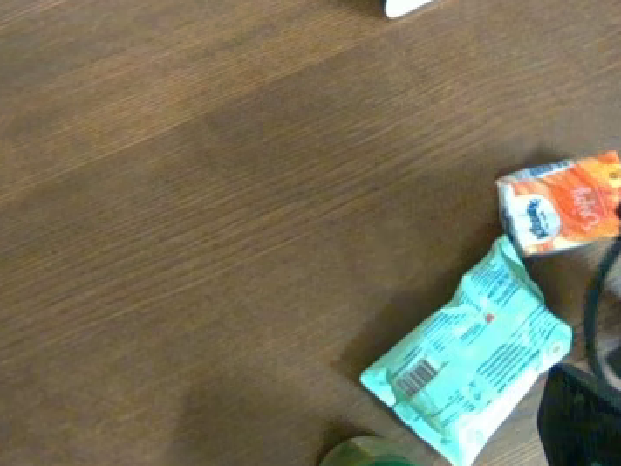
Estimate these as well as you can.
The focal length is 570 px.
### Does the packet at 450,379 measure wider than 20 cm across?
no

